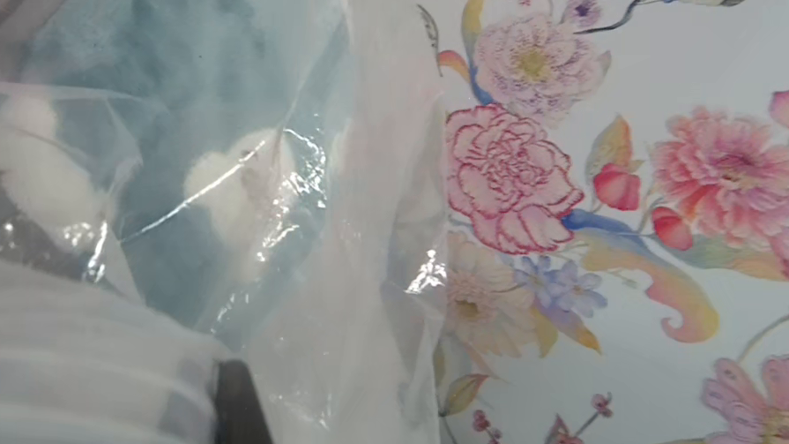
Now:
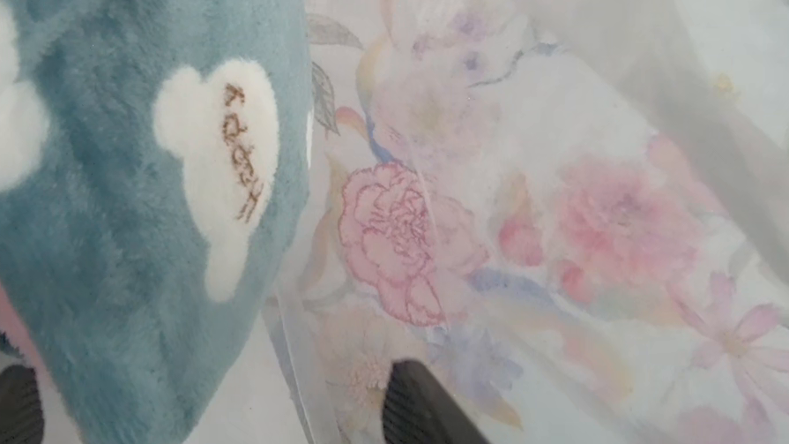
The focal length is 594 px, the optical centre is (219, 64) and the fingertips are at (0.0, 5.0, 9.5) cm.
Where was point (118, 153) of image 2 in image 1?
[161, 214]
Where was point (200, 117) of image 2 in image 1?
[221, 179]
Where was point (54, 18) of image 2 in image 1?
[110, 159]
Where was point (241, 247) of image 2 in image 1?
[261, 252]
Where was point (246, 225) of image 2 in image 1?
[265, 236]
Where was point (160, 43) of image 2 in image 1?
[185, 145]
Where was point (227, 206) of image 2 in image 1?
[247, 227]
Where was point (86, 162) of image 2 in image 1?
[140, 223]
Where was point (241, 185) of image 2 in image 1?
[258, 212]
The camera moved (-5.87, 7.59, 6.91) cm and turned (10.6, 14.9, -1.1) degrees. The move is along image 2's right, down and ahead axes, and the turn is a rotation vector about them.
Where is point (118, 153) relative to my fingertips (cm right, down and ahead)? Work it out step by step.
Same point in image 1: (161, 214)
Lens distortion: small
With the camera's turn undone = (161, 214) rotated by (-10.6, -14.9, 1.1) degrees = (-18, 350)
Shift in y = 350 − 153 = 197 px
Pixels from centre = 350 − 64 = 286 px
Depth = (focal length × move down − pixels from centre × move ahead) / shift = (594 × 7.59 − 286 × 6.91) / 197 = (4508.46 − 1976.26) / 197 = 2532.2 / 197 = 12.9 cm
Right of the camera = (x − centre x) × depth / focal length = (118 − 219) × 12.9 / 594 = -2.2 cm
Down from the camera = (y − centre y) × depth / focal length = (153 − 64) × 12.9 / 594 = 1.9 cm
Offset = (right, down, depth) − fingertips = (-2.2, 1.9, 12.9) − (0.0, 5.0, 9.5) = (-2.2, -3.1, 3.4) cm
If I closed now, would that point be between the fingertips? no
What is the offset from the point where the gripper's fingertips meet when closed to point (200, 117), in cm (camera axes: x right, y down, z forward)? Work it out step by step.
Same point in image 1: (221, 179)
Lens distortion: small
With the camera's turn undone = (221, 179) rotated by (-10.6, -14.9, 1.1) degrees = (55, 304)
Shift in y = 304 − 117 = 187 px
Pixels from centre = 304 − 64 = 240 px
Depth = (focal length × move down − pixels from centre × move ahead) / shift = (594 × 7.59 − 240 × 6.91) / 187 = (4508.46 − 1658.4) / 187 = 2850.06 / 187 = 15.2 cm
Right of the camera = (x − centre x) × depth / focal length = (200 − 219) × 15.2 / 594 = -0.5 cm
Down from the camera = (y − centre y) × depth / focal length = (117 − 64) × 15.2 / 594 = 1.4 cm
Offset = (right, down, depth) − fingertips = (-0.5, 1.4, 15.2) − (0.0, 5.0, 9.5) = (-0.5, -3.6, 5.7) cm
If I closed now, would that point be between the fingertips? no
